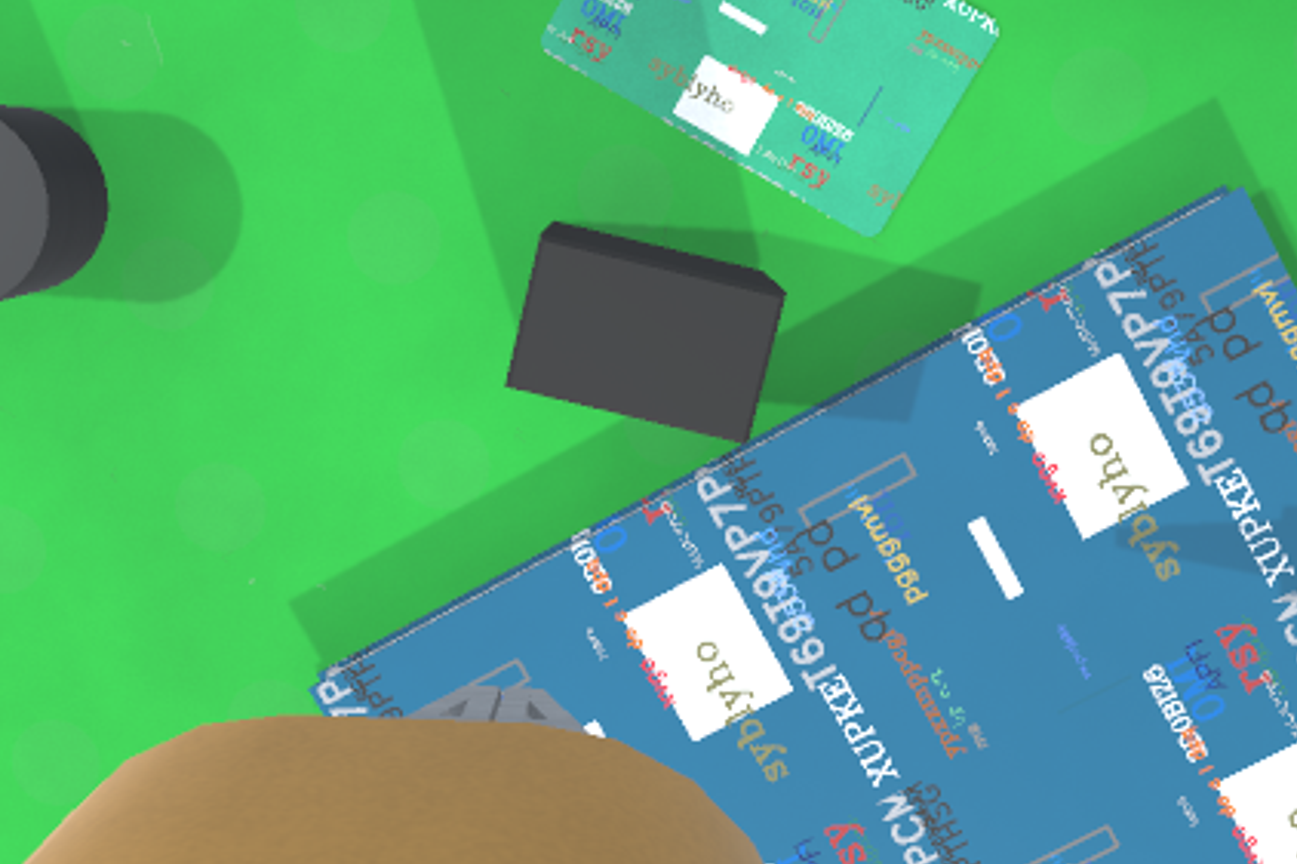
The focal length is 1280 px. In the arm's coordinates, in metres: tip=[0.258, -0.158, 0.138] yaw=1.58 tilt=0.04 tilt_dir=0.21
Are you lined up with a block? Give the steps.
Block: at (646, 330)
Where the gripper would land: (554, 470)
Gap right in the picture: about 0.019 m
Gap up in the picture: about 0.040 m
Picture right, in the arm's axes = (cos(yaw), sin(yaw)) = (cos(1.58), sin(1.58)) = (-0.009, 1.000)
Picture up, in the arm's axes = (-sin(yaw), cos(yaw)) = (-1.000, -0.009)
Move = gap right * picture right + gap up * picture up = 0.019 * (-0.009, 1.000) + 0.040 * (-1.000, -0.009) = (-0.040, 0.019) m
New position = tip + move = (0.258, -0.158) + (-0.040, 0.019) = (0.218, -0.139) m
Length of the move = sqrt((-0.040)^2 + 0.019^2) = 0.044 m
Lined up (within 0.02 m)? 0.044 >= 0.02, so no
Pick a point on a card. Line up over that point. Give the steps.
Card: at (766, 35)
Where the gripper would land: (554, 470)
Gap right in the picture: about 0.045 m
Gap up in the picture: about 0.099 m
Picture right, in the arm's axes = (cos(yaw), sin(yaw)) = (cos(1.58), sin(1.58)) = (-0.009, 1.000)
Picture up, in the arm's axes = (-sin(yaw), cos(yaw)) = (-1.000, -0.009)
Move = gap right * picture right + gap up * picture up = 0.045 * (-0.009, 1.000) + 0.099 * (-1.000, -0.009) = (-0.099, 0.044) m
New position = tip + move = (0.258, -0.158) + (-0.099, 0.044) = (0.159, -0.114) m
Length of the move = sqrt((-0.099)^2 + 0.044^2) = 0.108 m
Lined up to begin with (within 0.02 m)? 0.108 >= 0.02, so no
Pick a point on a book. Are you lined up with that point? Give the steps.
Book: at (1040, 634)
Where the gripper would land: (554, 470)
Gap right in the picture: about 0.109 m
Gap up in the picture: about -0.031 m
Picture right, in the arm's axes = (cos(yaw), sin(yaw)) = (cos(1.58), sin(1.58)) = (-0.009, 1.000)
Picture up, in the arm's axes = (-sin(yaw), cos(yaw)) = (-1.000, -0.009)
Move = gap right * picture right + gap up * picture up = 0.109 * (-0.009, 1.000) + (-0.031) * (-1.000, -0.009) = (0.030, 0.109) m
New position = tip + move = (0.258, -0.158) + (0.030, 0.109) = (0.288, -0.049) m
Length of the move = sqrt(0.030^2 + 0.109^2) = 0.113 m
Lined up (within 0.02 m)? 0.113 >= 0.02, so no
